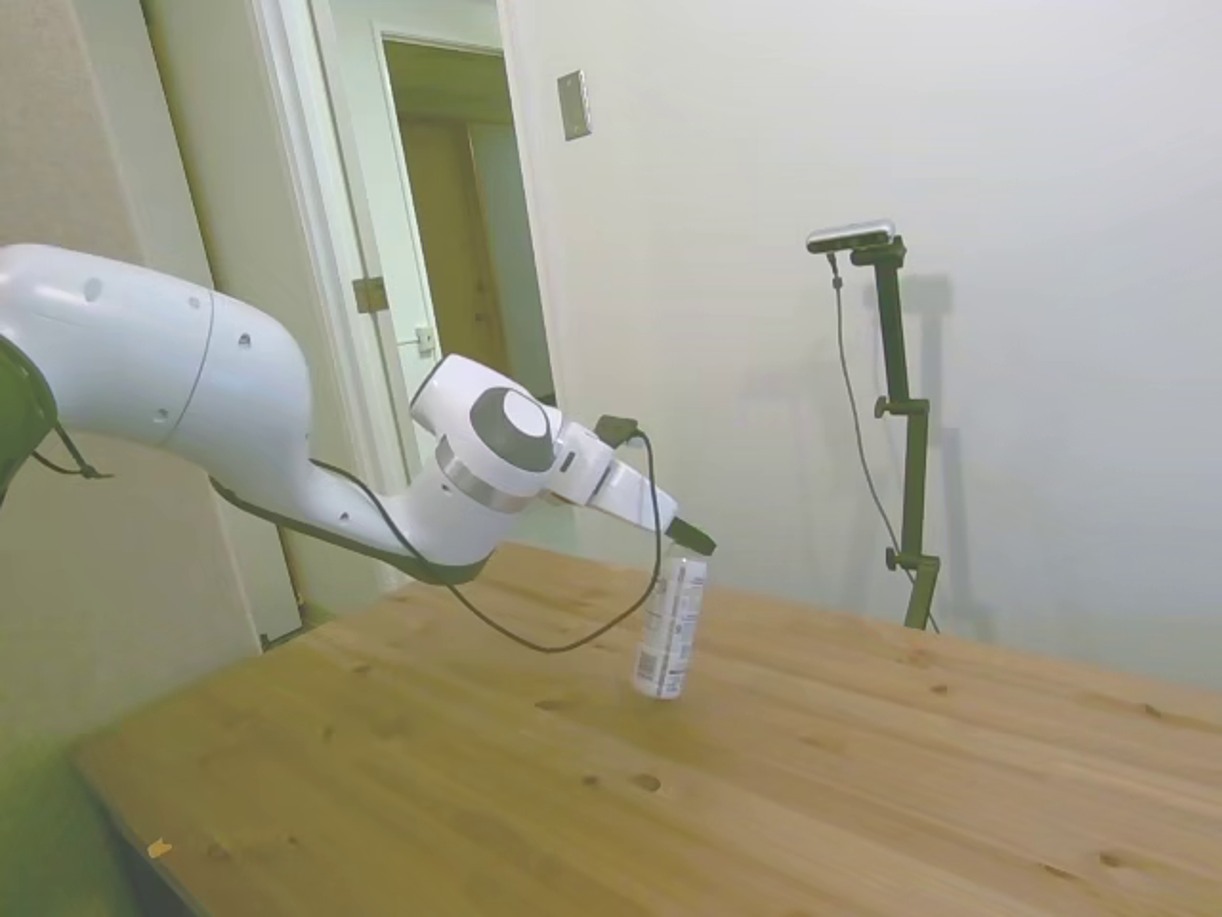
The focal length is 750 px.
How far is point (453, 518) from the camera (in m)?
0.636
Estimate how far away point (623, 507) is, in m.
0.697
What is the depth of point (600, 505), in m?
0.697
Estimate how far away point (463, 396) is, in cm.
66.5
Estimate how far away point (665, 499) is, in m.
0.707
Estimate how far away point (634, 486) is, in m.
0.699
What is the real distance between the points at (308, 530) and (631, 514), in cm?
27.9
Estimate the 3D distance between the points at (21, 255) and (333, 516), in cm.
26.0
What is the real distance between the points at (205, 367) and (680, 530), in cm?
48.8
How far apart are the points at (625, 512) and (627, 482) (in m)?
0.028
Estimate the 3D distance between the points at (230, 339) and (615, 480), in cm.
34.9
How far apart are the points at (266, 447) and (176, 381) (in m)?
0.076
